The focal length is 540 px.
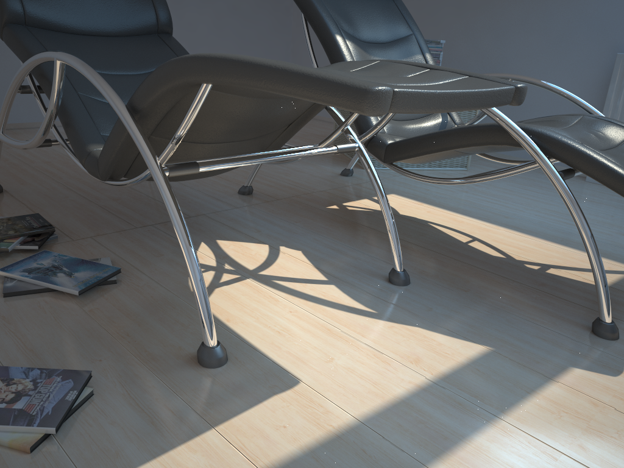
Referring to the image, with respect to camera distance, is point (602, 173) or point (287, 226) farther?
point (287, 226)

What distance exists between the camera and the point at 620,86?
3281mm

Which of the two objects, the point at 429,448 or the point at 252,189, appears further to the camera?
the point at 252,189

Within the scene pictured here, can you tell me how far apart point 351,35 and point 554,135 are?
105cm

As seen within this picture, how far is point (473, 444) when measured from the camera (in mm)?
1112

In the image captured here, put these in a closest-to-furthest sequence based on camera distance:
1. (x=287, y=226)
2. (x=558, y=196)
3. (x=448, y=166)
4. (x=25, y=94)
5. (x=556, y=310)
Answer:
1. (x=556, y=310)
2. (x=287, y=226)
3. (x=558, y=196)
4. (x=448, y=166)
5. (x=25, y=94)

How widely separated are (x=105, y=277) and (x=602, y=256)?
1.91 metres

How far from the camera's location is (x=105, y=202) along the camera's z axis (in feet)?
8.00

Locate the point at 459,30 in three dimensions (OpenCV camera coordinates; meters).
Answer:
(1.11, -1.54, 4.09)

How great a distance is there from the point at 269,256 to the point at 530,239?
1181 millimetres

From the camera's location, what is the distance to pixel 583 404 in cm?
126

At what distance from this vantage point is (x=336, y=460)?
1.04 meters

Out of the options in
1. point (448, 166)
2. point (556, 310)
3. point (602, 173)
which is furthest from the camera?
point (448, 166)

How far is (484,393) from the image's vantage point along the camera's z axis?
4.19 feet

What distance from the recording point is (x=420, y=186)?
310 cm

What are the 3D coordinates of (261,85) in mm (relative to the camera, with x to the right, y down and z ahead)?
(-102, -298, 1082)

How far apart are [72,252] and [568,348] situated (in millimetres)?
1613

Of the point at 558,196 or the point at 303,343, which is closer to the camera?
the point at 303,343

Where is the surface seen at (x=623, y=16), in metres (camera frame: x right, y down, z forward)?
(1.90, -1.33, 3.31)

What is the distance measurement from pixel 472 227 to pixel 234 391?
5.19ft

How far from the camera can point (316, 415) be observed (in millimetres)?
1164

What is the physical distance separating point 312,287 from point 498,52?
9.63 ft

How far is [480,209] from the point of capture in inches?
108
